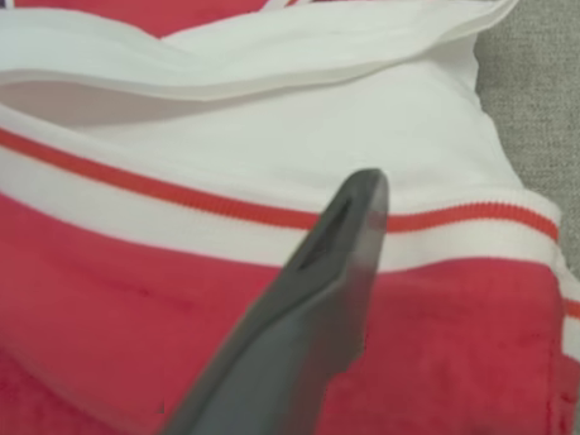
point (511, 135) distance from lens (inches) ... 6.0
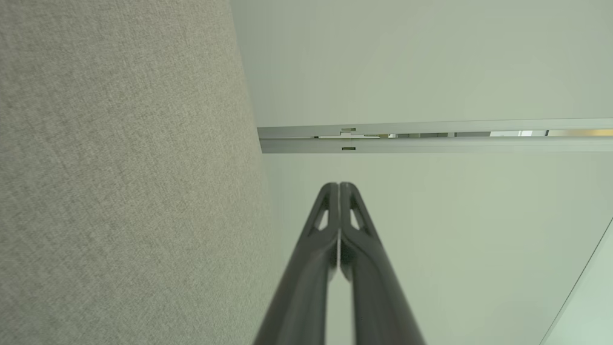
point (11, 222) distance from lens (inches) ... 5.3
